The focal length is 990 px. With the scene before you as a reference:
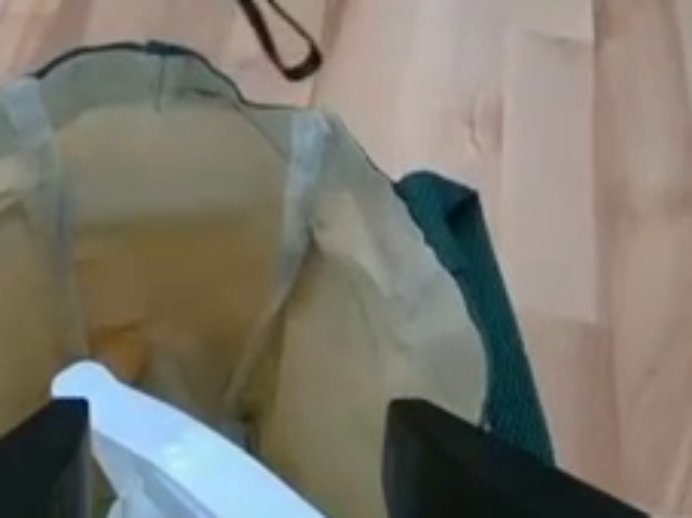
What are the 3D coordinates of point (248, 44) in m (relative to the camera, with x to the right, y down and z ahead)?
(-0.051, -0.110, 0.506)

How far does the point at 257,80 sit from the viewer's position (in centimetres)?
49.0

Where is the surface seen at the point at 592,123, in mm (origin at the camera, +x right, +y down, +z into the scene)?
(116, -66, 511)

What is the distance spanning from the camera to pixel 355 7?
0.542 metres

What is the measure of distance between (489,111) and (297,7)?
0.117m

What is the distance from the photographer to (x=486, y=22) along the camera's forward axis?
1.812ft

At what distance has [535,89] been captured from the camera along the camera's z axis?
1.712 feet

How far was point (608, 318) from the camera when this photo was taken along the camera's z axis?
43.1 centimetres

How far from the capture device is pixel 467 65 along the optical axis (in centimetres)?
52.4

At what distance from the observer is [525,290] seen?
43.3 centimetres

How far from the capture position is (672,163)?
0.502m

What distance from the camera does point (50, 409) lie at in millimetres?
99

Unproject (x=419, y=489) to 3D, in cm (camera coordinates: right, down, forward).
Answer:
(0.7, 2.2, 9.7)

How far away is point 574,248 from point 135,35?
0.775 feet
